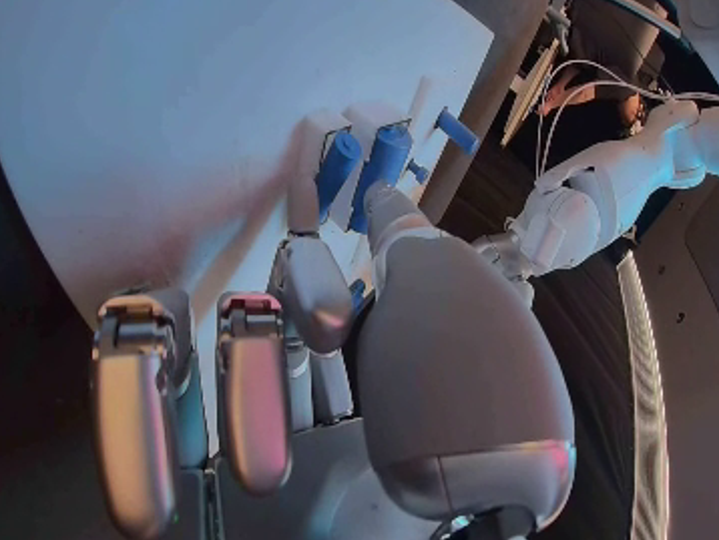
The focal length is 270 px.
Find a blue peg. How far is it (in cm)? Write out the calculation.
Position in the image: (390, 163)
Edge pixels: (362, 169), (395, 182)
Size in the image = √((395 - 362)² + (182 - 169)²) = 35 px
Physical size ≈ 2.1 cm
Distance = focal length × physical size / size in the image = 270 × 2.1 / 35 = 16.2 cm
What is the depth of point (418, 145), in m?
0.256
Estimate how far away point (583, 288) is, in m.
1.683
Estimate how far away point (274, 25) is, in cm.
7.9
